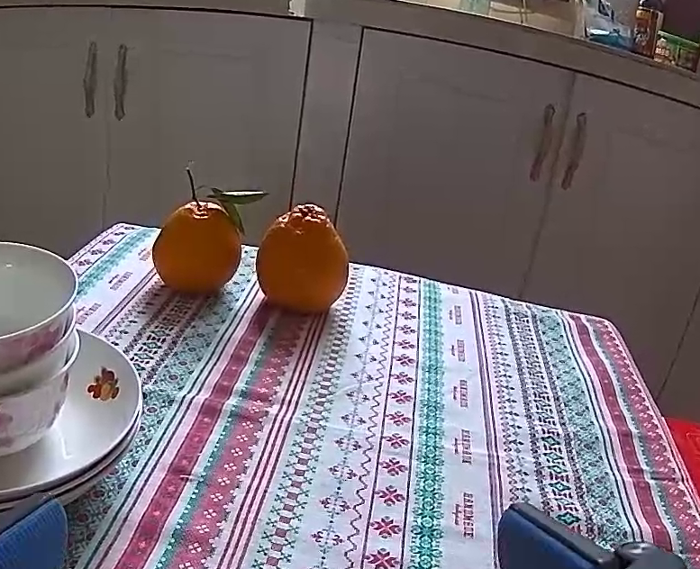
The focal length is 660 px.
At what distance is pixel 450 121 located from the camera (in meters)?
1.169

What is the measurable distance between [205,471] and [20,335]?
150 mm

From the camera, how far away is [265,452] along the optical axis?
40.8cm

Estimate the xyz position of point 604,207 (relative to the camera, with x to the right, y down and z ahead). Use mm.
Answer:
(485, -152, 1208)

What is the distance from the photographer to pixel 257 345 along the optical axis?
1.734 ft

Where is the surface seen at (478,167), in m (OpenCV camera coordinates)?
(0.236, -0.216, 1.200)

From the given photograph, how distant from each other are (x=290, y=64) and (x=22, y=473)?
0.962 meters

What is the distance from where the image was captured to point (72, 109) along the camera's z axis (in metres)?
1.183

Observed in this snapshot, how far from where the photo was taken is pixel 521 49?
3.562ft

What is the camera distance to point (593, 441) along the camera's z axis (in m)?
0.486

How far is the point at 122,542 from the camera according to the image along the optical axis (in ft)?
1.043

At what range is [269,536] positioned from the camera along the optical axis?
34.4cm

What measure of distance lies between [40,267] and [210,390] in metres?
0.159

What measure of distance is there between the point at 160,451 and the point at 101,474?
3.09 inches

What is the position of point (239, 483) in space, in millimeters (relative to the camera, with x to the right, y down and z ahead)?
(-65, 117, 380)

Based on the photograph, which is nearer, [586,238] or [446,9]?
[446,9]

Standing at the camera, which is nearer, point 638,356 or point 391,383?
point 391,383

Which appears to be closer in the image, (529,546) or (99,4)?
(529,546)

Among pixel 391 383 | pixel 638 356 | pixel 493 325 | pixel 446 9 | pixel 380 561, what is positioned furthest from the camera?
pixel 638 356

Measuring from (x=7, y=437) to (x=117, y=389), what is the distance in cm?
8.5

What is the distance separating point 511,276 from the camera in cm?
127.9

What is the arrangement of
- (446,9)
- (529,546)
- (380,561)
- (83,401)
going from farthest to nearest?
(446,9), (83,401), (380,561), (529,546)

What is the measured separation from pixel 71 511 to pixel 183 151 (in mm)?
972
